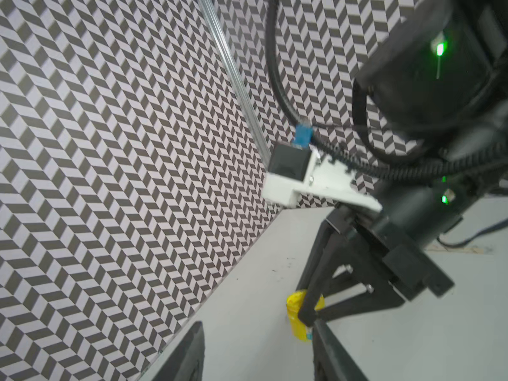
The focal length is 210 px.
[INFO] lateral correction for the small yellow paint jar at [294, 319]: Right.
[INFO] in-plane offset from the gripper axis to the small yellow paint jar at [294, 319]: Right: 2 inches, down: 4 inches.
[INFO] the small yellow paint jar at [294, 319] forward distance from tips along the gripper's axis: 3 inches.
